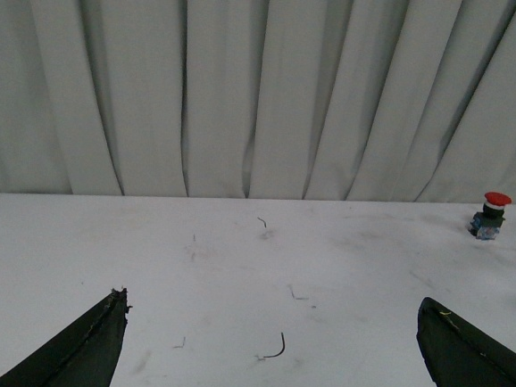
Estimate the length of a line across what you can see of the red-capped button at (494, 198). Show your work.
Physical size ≈ 3.7 cm
Edge pixels: (486, 198), (510, 198)
Size in pixels = 510 - 486 = 24 px
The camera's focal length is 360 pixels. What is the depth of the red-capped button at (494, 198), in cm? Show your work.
Depth = focal length · physical size / size in pixels = 360 · 3.7 / 24 = 55.5 cm
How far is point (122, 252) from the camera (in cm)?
54.6
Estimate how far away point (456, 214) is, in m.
0.685
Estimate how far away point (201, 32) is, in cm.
52.0
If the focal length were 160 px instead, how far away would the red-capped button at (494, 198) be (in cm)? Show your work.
Depth = focal length · physical size / size in pixels = 160 · 3.7 / 24 = 24.7 cm
